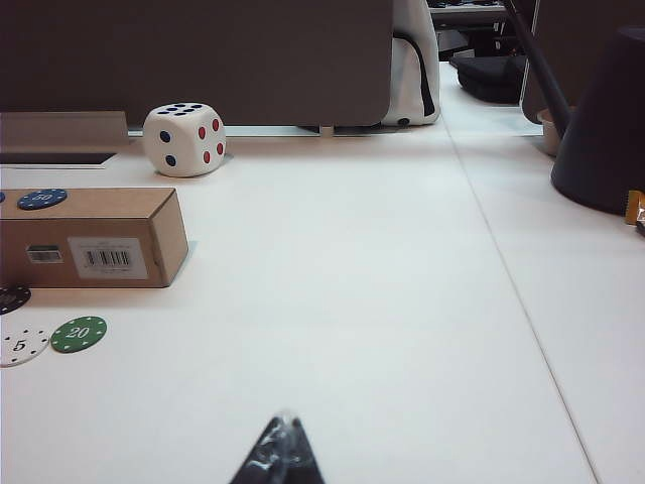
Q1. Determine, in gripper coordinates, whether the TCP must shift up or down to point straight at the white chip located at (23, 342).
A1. Down.

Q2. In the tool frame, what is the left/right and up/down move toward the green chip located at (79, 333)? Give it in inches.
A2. 7.2 in left; 6.3 in down.

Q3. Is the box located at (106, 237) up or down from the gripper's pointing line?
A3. Down.

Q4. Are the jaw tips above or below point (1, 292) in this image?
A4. Below.

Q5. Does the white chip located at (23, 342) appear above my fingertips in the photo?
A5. Yes.

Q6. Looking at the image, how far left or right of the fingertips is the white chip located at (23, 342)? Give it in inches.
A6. 8.7 in left.

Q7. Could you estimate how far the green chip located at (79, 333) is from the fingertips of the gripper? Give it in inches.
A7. Approximately 12.2 in.

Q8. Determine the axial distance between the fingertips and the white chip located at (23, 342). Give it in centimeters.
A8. Approximately 18.4 cm.

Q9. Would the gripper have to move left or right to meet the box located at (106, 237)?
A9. Left.

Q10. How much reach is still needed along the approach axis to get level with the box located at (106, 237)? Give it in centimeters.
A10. Approximately 25.6 cm.

